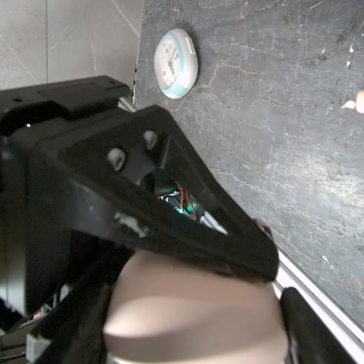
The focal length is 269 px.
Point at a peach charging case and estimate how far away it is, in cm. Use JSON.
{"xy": [194, 320], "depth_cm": 7.8}
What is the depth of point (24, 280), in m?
0.094
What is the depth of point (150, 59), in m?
0.587
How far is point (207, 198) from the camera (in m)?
0.105
